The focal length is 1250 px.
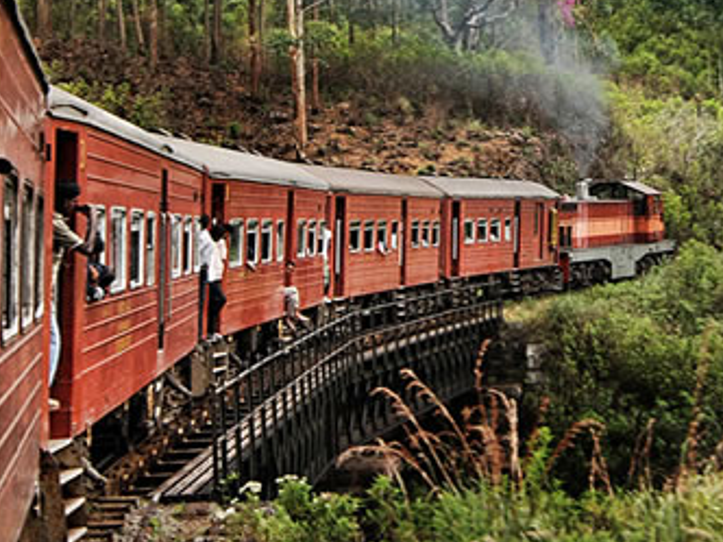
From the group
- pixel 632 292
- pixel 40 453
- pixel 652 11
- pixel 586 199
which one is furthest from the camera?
pixel 652 11

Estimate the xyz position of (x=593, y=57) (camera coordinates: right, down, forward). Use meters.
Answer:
(10.33, -9.50, 54.74)

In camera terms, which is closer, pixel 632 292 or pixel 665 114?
pixel 632 292

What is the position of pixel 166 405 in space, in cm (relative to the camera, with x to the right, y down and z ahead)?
(-229, 158, 1506)

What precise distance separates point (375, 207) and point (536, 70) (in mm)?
24581

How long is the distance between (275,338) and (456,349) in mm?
4971

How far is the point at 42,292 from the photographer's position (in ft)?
23.8

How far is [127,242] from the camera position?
1070 cm

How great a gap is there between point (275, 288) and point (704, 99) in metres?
45.8

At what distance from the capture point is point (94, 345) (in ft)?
30.9

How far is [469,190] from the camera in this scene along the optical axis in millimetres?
28782

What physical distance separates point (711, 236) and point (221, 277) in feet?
101

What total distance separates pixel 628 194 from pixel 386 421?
18611 millimetres

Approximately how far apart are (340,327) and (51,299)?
12877 millimetres

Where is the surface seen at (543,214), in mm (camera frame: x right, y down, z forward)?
(5049, -1572, 34460)

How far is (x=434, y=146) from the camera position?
41.2m

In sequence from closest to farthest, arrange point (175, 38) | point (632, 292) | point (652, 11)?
point (632, 292) → point (175, 38) → point (652, 11)

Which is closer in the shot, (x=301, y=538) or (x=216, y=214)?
(x=301, y=538)

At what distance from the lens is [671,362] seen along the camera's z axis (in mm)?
23367

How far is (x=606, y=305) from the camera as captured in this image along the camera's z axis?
27.6 meters

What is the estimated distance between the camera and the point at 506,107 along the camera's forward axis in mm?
45490

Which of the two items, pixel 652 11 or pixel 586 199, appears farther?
pixel 652 11

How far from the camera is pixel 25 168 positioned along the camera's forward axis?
649 centimetres
